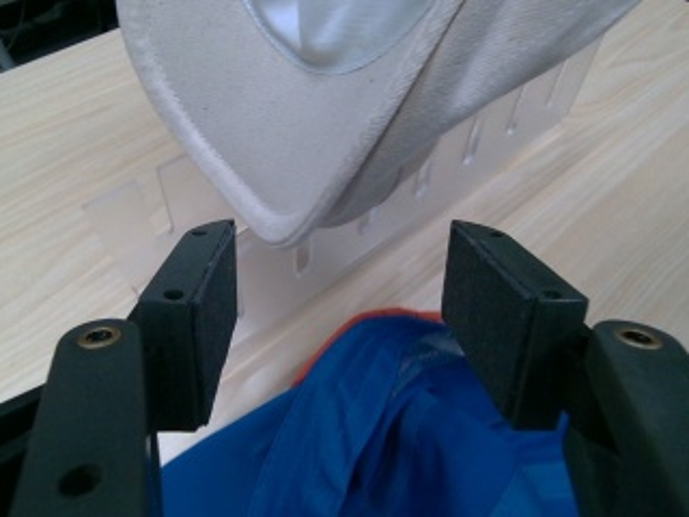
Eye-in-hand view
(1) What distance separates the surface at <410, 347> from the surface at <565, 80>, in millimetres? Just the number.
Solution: 210
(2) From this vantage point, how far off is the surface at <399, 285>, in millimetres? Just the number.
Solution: 250
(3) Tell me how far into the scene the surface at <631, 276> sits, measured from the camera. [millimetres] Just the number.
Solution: 256
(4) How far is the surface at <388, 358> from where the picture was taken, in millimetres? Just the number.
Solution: 190
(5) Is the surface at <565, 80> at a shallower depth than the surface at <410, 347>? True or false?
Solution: False
